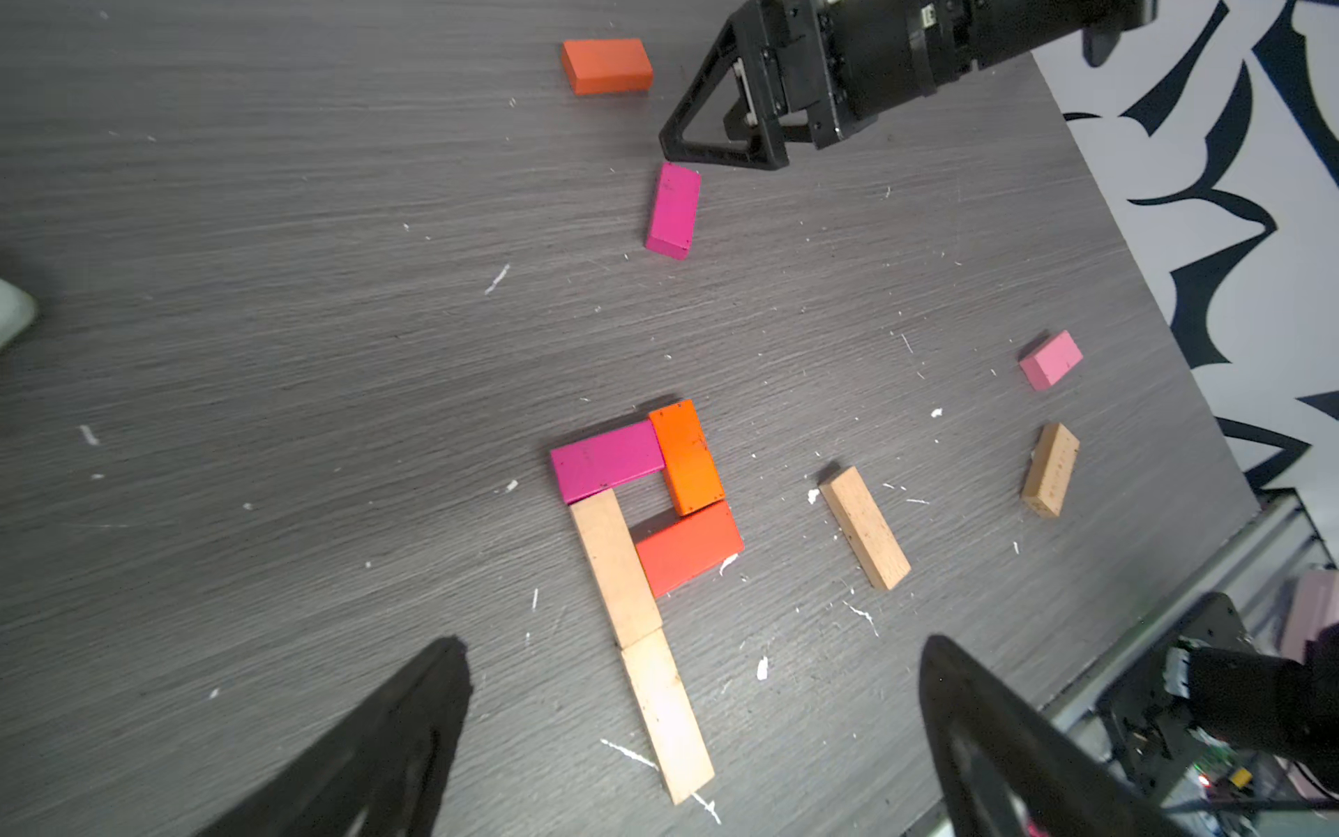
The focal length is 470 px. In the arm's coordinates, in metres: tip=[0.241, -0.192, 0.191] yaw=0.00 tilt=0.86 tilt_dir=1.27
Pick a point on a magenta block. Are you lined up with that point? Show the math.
Magenta block: pixel (607, 460)
Going straight down, the gripper lands at: (577, 611)
Error right in the image: about 0.009 m
Error up in the image: about 0.075 m
Image right, in the arm's axes = (cos(yaw), sin(yaw)) = (cos(0.00), sin(0.00)) = (1.000, 0.000)
Image up, in the arm's axes = (-sin(yaw), cos(yaw)) = (0.000, 1.000)
Move = error right * image right + error up * image up = 0.009 * (1.000, 0.000) + 0.075 * (0.000, 1.000) = (0.009, 0.075) m
New position = tip + move = (0.241, -0.192) + (0.009, 0.075) = (0.250, -0.117) m
Length of the move = sqrt(0.009^2 + 0.075^2) = 0.076 m
Lined up (within 0.02 m)? 0.076 >= 0.02, so no
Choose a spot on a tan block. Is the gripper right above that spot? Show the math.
Tan block: pixel (848, 498)
Going straight down, the gripper lands at: (577, 611)
Error right in the image: about 0.170 m
Error up in the image: about 0.063 m
Image right, in the arm's axes = (cos(yaw), sin(yaw)) = (cos(0.00), sin(0.00)) = (1.000, 0.000)
Image up, in the arm's axes = (-sin(yaw), cos(yaw)) = (0.000, 1.000)
Move = error right * image right + error up * image up = 0.170 * (1.000, 0.000) + 0.063 * (0.000, 1.000) = (0.170, 0.063) m
New position = tip + move = (0.241, -0.192) + (0.170, 0.063) = (0.411, -0.129) m
Length of the move = sqrt(0.170^2 + 0.063^2) = 0.181 m
Lined up (within 0.02 m)? 0.181 >= 0.02, so no
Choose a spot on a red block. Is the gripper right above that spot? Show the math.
Red block: pixel (699, 542)
Going straight down, the gripper lands at: (577, 611)
Error right in the image: about 0.066 m
Error up in the image: about 0.035 m
Image right, in the arm's axes = (cos(yaw), sin(yaw)) = (cos(0.00), sin(0.00)) = (1.000, 0.000)
Image up, in the arm's axes = (-sin(yaw), cos(yaw)) = (0.000, 1.000)
Move = error right * image right + error up * image up = 0.066 * (1.000, 0.000) + 0.035 * (0.000, 1.000) = (0.066, 0.035) m
New position = tip + move = (0.241, -0.192) + (0.066, 0.035) = (0.307, -0.157) m
Length of the move = sqrt(0.066^2 + 0.035^2) = 0.075 m
Lined up (within 0.02 m)? 0.075 >= 0.02, so no
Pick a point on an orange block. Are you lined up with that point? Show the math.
Orange block: pixel (607, 65)
Going straight down, the gripper lands at: (577, 611)
Error right in the image: about -0.008 m (measured in the arm's xy plane; from this camera angle, the point appears right of the landing spot)
Error up in the image: about 0.337 m
Image right, in the arm's axes = (cos(yaw), sin(yaw)) = (cos(0.00), sin(0.00)) = (1.000, 0.000)
Image up, in the arm's axes = (-sin(yaw), cos(yaw)) = (0.000, 1.000)
Move = error right * image right + error up * image up = -0.008 * (1.000, 0.000) + 0.337 * (0.000, 1.000) = (-0.008, 0.337) m
New position = tip + move = (0.241, -0.192) + (-0.008, 0.337) = (0.233, 0.145) m
Length of the move = sqrt((-0.008)^2 + 0.337^2) = 0.337 m
Lined up (within 0.02 m)? 0.337 >= 0.02, so no
